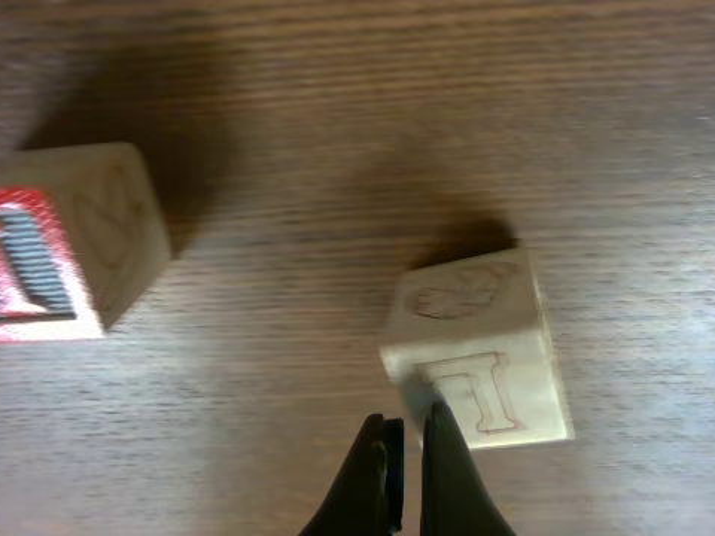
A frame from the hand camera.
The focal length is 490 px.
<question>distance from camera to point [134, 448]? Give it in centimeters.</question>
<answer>Approximately 15 cm.</answer>
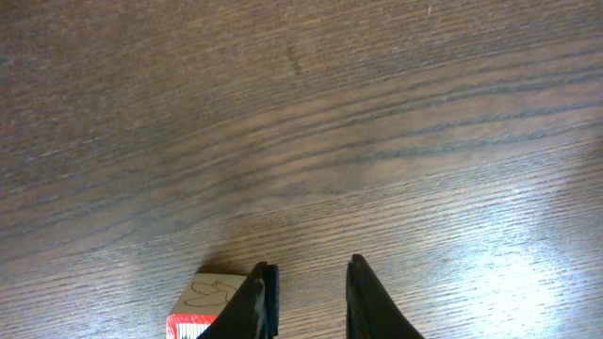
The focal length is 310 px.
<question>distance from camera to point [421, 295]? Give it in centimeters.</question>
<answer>Approximately 14 cm.</answer>
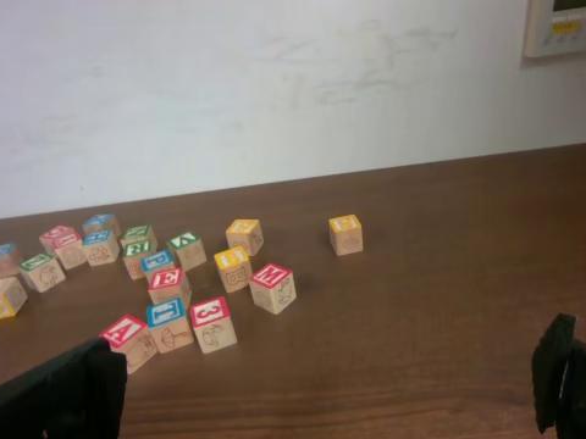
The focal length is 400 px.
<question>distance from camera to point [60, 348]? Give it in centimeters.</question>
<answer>Approximately 37 cm.</answer>
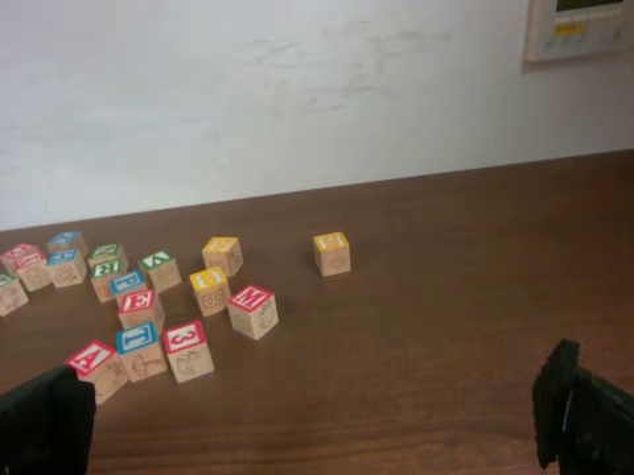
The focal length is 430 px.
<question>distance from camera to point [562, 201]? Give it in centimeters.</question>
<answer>Approximately 53 cm.</answer>
